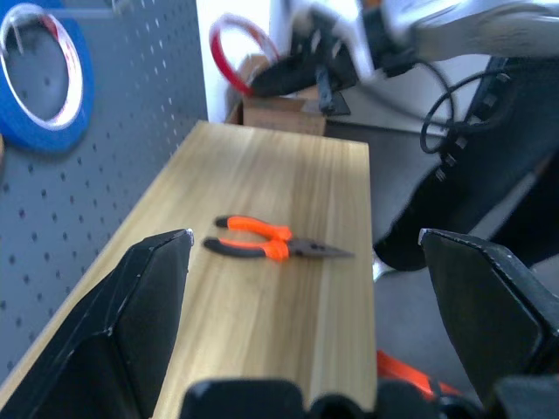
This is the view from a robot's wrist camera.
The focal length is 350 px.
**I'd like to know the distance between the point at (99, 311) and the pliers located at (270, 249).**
~30.9cm.

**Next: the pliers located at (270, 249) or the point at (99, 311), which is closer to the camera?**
The point at (99, 311).

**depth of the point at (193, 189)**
~45.0cm.

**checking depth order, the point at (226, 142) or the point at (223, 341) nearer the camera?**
The point at (223, 341).

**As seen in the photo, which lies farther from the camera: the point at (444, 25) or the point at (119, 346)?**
The point at (444, 25).

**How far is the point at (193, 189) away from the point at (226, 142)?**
~12.3cm.

